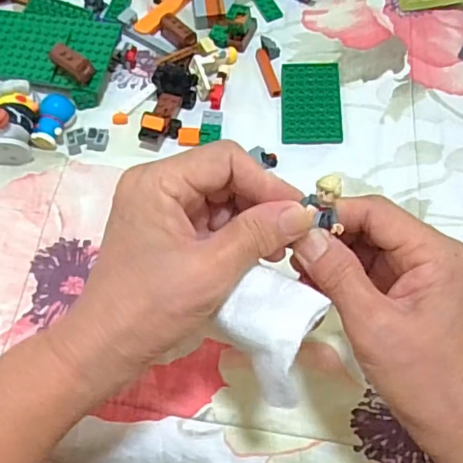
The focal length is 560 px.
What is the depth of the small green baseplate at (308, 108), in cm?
45.4
